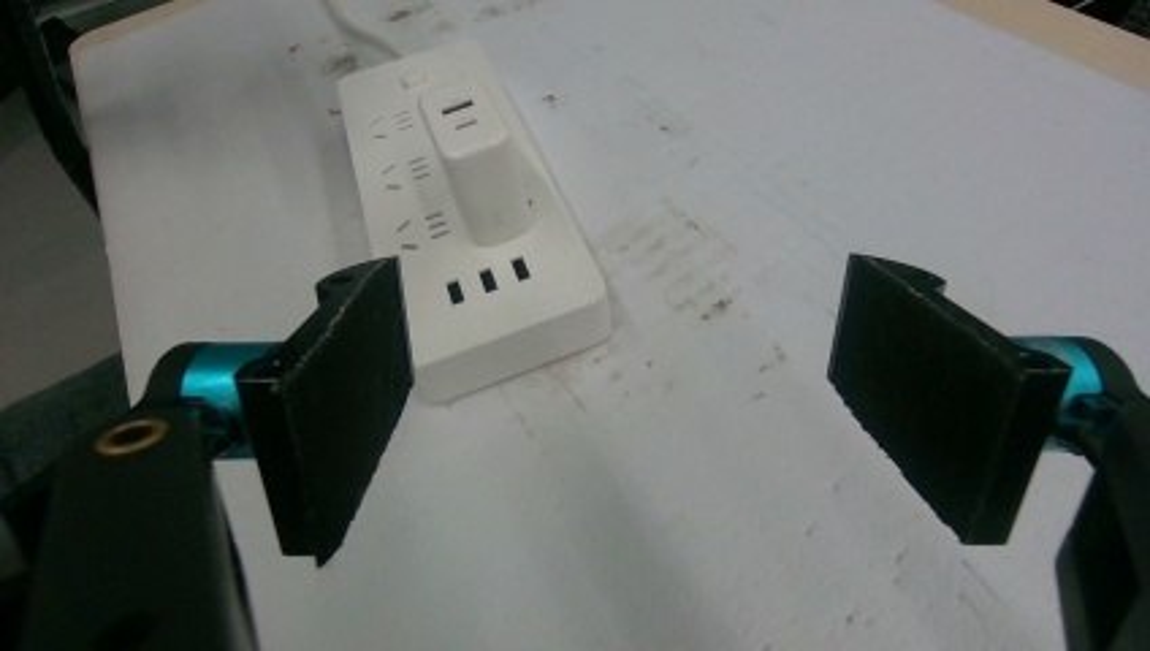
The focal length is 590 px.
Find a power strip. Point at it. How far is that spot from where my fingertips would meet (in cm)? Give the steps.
Where the fingertips would meet: pixel (620, 359), depth ≈ 11.2 cm
Power strip: pixel (465, 207), depth ≈ 24.1 cm
Ahead = object depth - fingertip depth = 24.1 - 11.2 = 12.9 cm
Right of the fingertips ≈ -5.3 cm
Down from the fingertips ≈ -5.4 cm
Straight-line distance = √(ahead² + right² + down²) = √(12.9² + (-5.3)² + (-5.4)²) = 15.0 cm
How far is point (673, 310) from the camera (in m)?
0.256
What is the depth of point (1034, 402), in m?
0.073
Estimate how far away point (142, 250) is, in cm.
32.0
